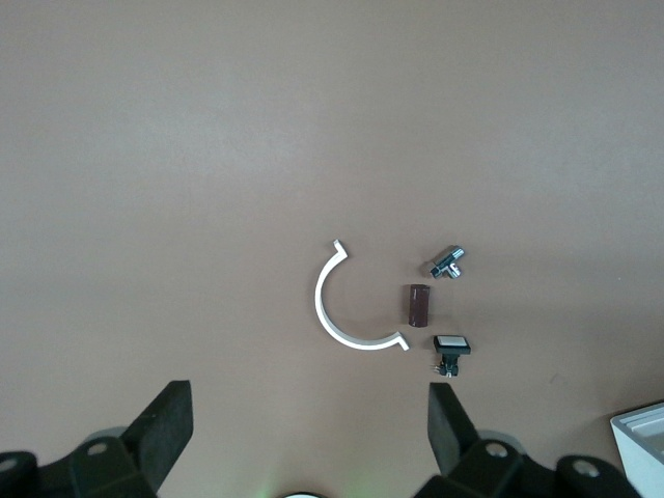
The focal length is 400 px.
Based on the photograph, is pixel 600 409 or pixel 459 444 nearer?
pixel 459 444

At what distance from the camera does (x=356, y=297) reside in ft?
2.064

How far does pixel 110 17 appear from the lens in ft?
1.889

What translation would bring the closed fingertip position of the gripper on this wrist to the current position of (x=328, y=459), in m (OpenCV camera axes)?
(-0.001, 0.285, 0.511)

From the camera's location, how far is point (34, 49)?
1.923ft

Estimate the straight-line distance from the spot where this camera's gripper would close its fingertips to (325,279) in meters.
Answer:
0.462

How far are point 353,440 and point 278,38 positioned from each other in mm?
636

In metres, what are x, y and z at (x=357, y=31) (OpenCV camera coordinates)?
(0.031, -0.315, 0.567)

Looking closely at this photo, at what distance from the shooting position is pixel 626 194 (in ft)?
1.932

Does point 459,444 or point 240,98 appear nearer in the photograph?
point 459,444

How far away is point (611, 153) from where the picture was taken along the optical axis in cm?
58.0

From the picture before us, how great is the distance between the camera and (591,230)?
1.967 feet

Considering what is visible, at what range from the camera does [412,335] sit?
2.086 ft

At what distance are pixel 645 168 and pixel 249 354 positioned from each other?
0.662 metres

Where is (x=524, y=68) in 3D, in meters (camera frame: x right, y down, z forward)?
(0.269, -0.262, 0.566)

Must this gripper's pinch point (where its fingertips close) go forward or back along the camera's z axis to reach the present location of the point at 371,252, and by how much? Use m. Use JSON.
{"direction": "forward", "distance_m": 0.453}

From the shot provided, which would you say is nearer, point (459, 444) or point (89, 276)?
point (459, 444)

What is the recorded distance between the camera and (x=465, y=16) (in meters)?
0.558

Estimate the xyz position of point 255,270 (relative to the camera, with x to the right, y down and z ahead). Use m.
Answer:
(-0.124, 0.026, 0.628)

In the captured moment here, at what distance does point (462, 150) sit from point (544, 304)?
27.0 cm

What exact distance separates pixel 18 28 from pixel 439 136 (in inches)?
24.88

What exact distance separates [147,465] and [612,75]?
2.313 feet

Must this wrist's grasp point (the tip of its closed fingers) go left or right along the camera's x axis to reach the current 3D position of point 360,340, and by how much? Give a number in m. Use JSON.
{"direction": "right", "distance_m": 0.050}

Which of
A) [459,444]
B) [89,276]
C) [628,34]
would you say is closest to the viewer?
[459,444]

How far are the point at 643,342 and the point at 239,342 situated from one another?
63.9cm

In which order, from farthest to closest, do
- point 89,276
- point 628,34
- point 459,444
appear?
point 89,276
point 628,34
point 459,444

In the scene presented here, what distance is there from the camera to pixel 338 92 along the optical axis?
581mm
